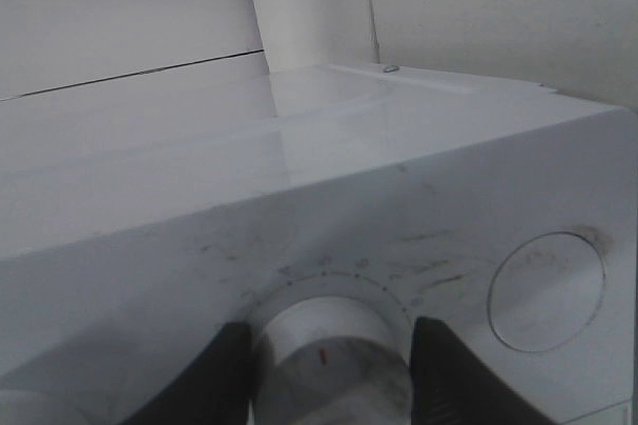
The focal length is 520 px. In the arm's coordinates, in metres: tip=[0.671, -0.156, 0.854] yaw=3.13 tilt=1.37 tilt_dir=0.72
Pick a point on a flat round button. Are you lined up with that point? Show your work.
Flat round button: pixel (544, 292)
Where the gripper would land if lowered straight down: (329, 357)
Offset right in the image ~ -0.006 m (measured in the arm's xy plane; from this camera angle, the point appears right of the landing spot)
Offset up in the image ~ -0.016 m (measured in the arm's xy plane; from this camera angle, the point appears above the landing spot)
Image right, in the arm's axes = (cos(yaw), sin(yaw)) = (cos(3.13), sin(3.13)) = (-1.000, 0.012)
Image up, in the arm's axes = (-sin(yaw), cos(yaw)) = (-0.012, -1.000)
Move = offset right * image right + offset up * image up = -0.006 * (-1.000, 0.012) + (-0.016) * (-0.012, -1.000) = (0.006, 0.016) m
Goal = tip + move = (0.671, -0.156) + (0.006, 0.016) = (0.677, -0.140) m
Distance to move = sqrt(0.006**2 + 0.016**2) = 0.017 m
Lined up (within 0.02 m)? 0.017 < 0.02, so yes
